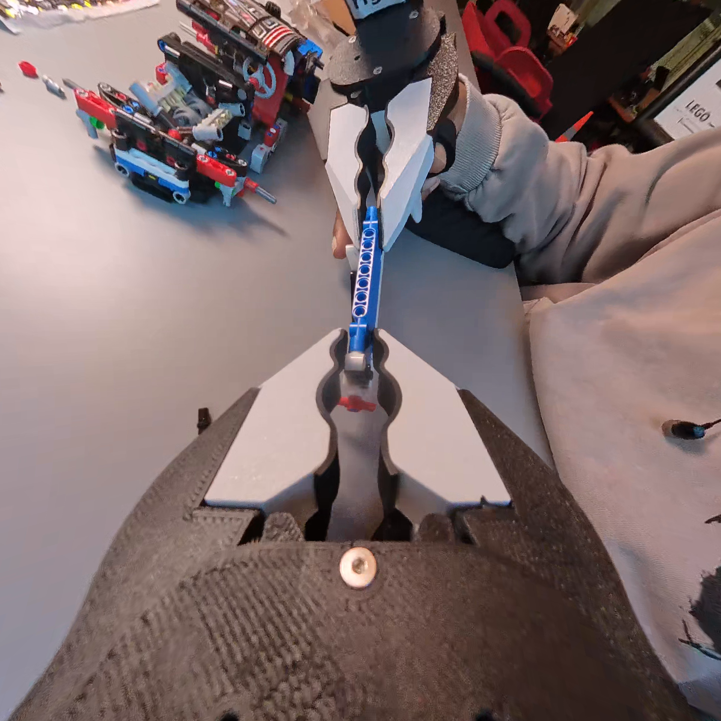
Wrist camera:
### Quick one: the spot at [587, 284] nearer the lens than the spot at [193, 190]?
no

### From this vantage point, how far off is the spot at [222, 178]?
19.3 centimetres

### Find which of the spot at [91, 690] and the spot at [598, 302] lies farther from the camera.
the spot at [598, 302]

### what is distance of the spot at [449, 506] to the camera
6.4 centimetres

### what depth is the spot at [585, 549] at
5.6 centimetres

